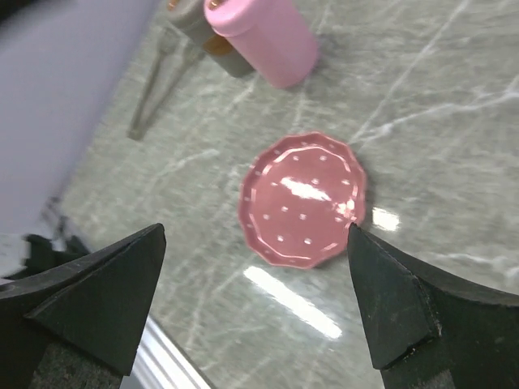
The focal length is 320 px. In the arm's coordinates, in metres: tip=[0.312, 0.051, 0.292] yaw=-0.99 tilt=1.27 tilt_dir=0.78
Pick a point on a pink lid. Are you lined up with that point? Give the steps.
Pink lid: pixel (233, 16)
Where the gripper would land if lowered straight down: (391, 277)
Error right in the image ≈ -0.117 m
Error up in the image ≈ 0.314 m
Image right, in the arm's axes = (cos(yaw), sin(yaw)) = (cos(-0.99), sin(-0.99)) = (0.549, -0.836)
Image up, in the arm's axes = (-sin(yaw), cos(yaw)) = (0.836, 0.549)
Move = error right × image right + error up × image up = -0.117 × (0.549, -0.836) + 0.314 × (0.836, 0.549) = (0.198, 0.270) m
New position = tip + move = (0.312, 0.051) + (0.198, 0.270) = (0.510, 0.321) m
Distance to move = √(0.198² + 0.270²) = 0.335 m
Lined up (within 0.02 m)? 0.335 ≥ 0.02, so no
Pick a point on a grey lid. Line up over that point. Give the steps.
Grey lid: pixel (186, 14)
Where the gripper would land if lowered straight down: (391, 277)
Error right in the image ≈ -0.208 m
Error up in the image ≈ 0.374 m
Image right, in the arm's axes = (cos(yaw), sin(yaw)) = (cos(-0.99), sin(-0.99)) = (0.549, -0.836)
Image up, in the arm's axes = (-sin(yaw), cos(yaw)) = (0.836, 0.549)
Move = error right × image right + error up × image up = -0.208 × (0.549, -0.836) + 0.374 × (0.836, 0.549) = (0.198, 0.379) m
New position = tip + move = (0.312, 0.051) + (0.198, 0.379) = (0.510, 0.430) m
Distance to move = √(0.198² + 0.379²) = 0.428 m
Lined up before moving (within 0.02 m)? 0.428 ≥ 0.02, so no
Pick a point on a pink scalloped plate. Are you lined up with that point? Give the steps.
Pink scalloped plate: pixel (302, 194)
Where the gripper would land if lowered straight down: (391, 277)
Error right in the image ≈ -0.106 m
Error up in the image ≈ 0.119 m
Image right, in the arm's axes = (cos(yaw), sin(yaw)) = (cos(-0.99), sin(-0.99)) = (0.549, -0.836)
Image up, in the arm's axes = (-sin(yaw), cos(yaw)) = (0.836, 0.549)
Move = error right × image right + error up × image up = -0.106 × (0.549, -0.836) + 0.119 × (0.836, 0.549) = (0.041, 0.154) m
New position = tip + move = (0.312, 0.051) + (0.041, 0.154) = (0.353, 0.205) m
Distance to move = √(0.041² + 0.154²) = 0.159 m
Lined up (within 0.02 m)? 0.159 ≥ 0.02, so no
